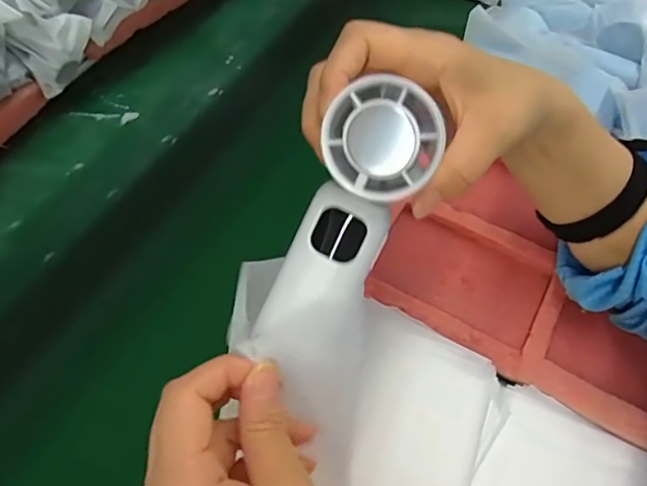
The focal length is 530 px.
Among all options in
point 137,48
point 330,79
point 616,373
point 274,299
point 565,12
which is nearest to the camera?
point 330,79

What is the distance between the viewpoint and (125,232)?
558mm

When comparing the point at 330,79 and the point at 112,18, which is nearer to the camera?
the point at 330,79

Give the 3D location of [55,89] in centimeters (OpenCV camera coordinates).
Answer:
(-29.5, -17.2, 59.9)

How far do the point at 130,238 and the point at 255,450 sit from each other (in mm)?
380

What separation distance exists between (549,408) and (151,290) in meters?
0.39

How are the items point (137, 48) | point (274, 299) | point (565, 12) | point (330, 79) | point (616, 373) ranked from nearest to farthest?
point (330, 79) < point (274, 299) < point (616, 373) < point (565, 12) < point (137, 48)

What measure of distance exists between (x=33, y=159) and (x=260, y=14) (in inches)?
13.86

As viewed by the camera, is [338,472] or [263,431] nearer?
[263,431]

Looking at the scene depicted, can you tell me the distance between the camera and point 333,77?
0.23 metres

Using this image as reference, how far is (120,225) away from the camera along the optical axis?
55.6 cm

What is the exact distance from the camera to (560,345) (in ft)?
1.36

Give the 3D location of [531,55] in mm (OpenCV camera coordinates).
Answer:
(207, -185, 496)

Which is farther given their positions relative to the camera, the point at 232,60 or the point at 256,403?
the point at 232,60

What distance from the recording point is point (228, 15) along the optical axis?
0.71 metres

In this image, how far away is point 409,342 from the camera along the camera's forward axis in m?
0.39

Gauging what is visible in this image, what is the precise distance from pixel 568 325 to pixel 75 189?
48.2cm

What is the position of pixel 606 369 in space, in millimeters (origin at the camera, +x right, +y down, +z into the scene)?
(214, 94, 398)

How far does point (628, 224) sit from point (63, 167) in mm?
536

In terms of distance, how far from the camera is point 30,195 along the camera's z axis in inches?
22.00

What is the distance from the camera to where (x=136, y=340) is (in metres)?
0.56

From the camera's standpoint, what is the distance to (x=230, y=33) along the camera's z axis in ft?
2.37

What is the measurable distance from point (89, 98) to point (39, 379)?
308 millimetres
